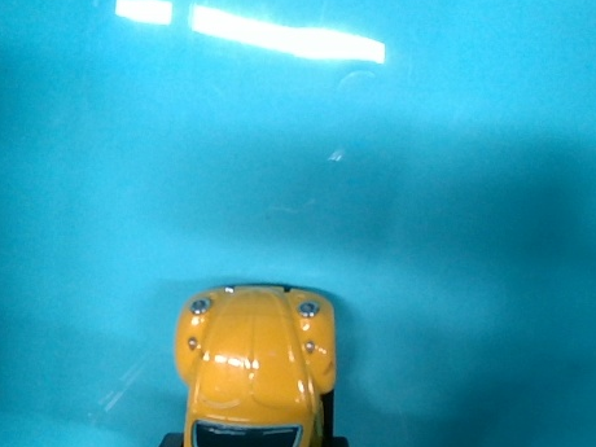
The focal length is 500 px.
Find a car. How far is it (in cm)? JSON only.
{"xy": [254, 345], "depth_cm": 13.5}
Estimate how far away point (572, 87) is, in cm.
13.4
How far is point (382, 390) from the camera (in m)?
0.171
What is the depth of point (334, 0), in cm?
13.4
